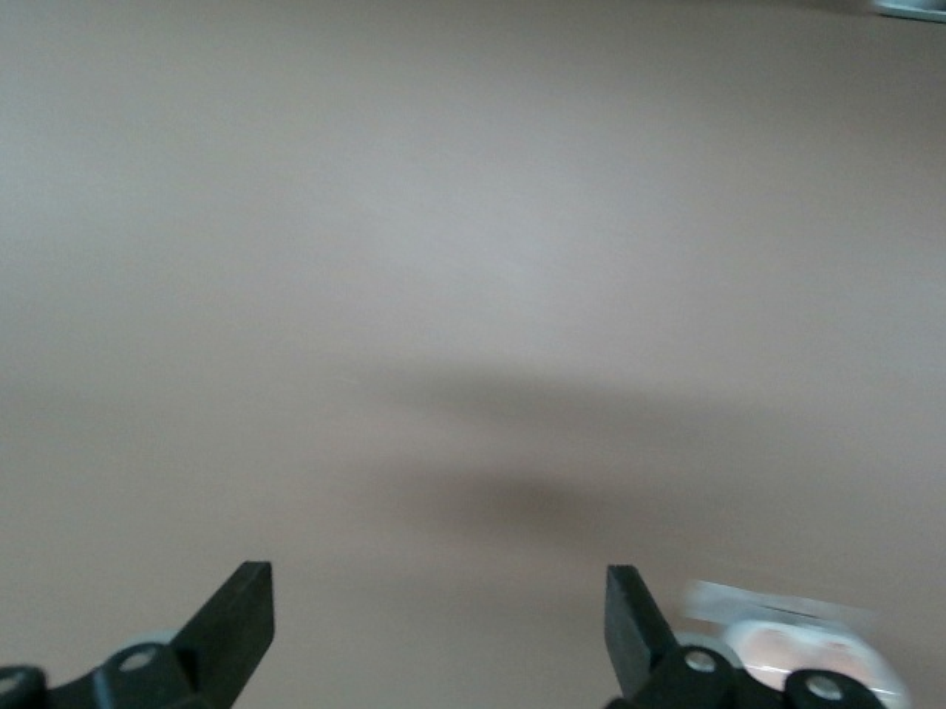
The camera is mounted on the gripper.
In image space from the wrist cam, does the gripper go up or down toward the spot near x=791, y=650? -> Head down to aim at the spot near x=791, y=650.
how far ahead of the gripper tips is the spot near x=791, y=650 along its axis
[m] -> Estimated 0.225 m.
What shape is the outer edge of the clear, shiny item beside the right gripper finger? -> Its outer edge looks rounded.
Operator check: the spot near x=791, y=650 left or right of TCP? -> I'm going with right.
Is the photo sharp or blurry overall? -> Somewhat blurry.
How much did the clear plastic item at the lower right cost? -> Can't tell from the photo.
